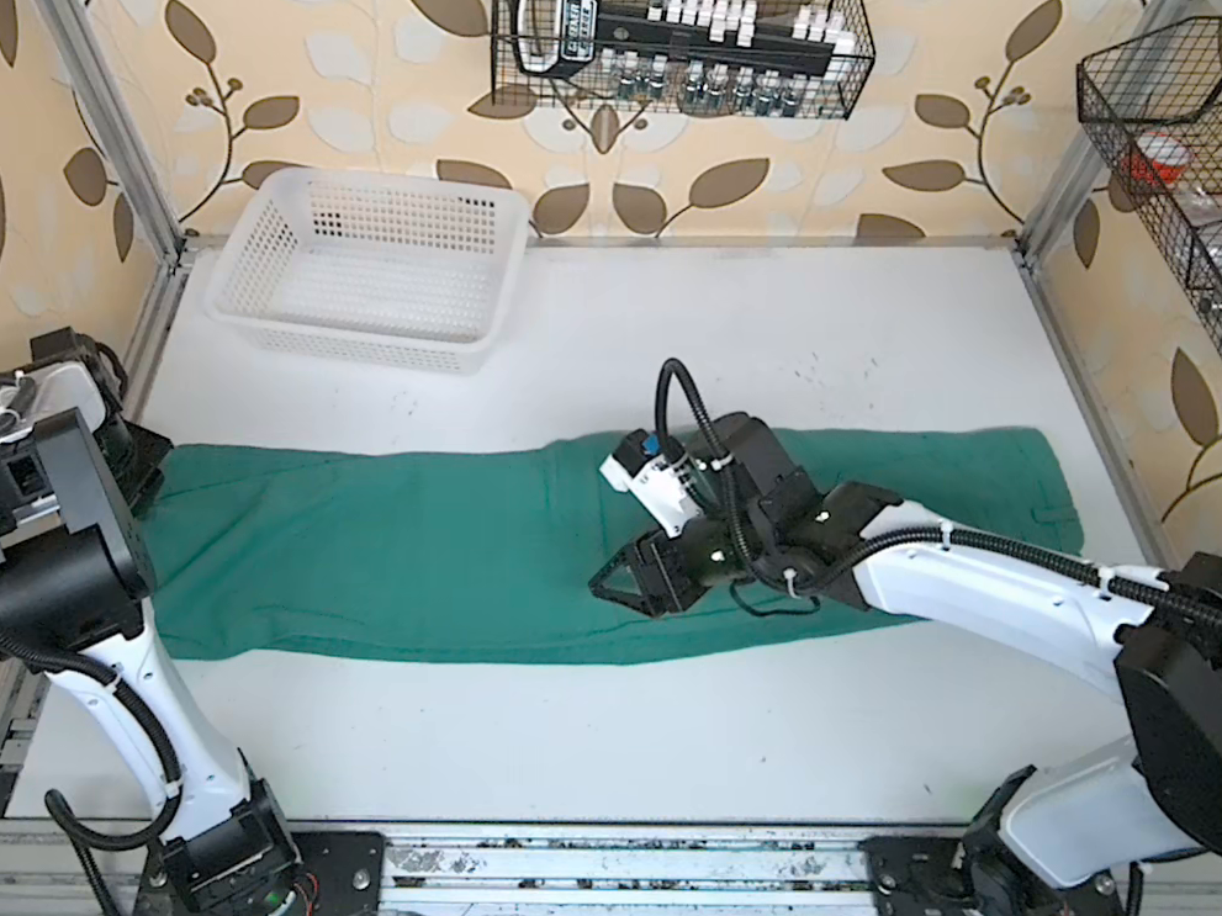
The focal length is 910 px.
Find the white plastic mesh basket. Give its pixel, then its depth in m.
(413, 274), 1.192 m
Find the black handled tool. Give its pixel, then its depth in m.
(561, 30), 0.870 m
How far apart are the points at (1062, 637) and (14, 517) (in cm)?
62.2
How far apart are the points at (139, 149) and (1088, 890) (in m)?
1.248
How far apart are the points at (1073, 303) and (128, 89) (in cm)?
124.1
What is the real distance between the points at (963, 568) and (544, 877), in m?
0.460
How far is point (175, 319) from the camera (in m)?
1.165
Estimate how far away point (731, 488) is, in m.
0.693
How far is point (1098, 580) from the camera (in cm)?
48.6
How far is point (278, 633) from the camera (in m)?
0.889
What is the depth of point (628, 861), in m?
0.769
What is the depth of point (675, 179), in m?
1.191
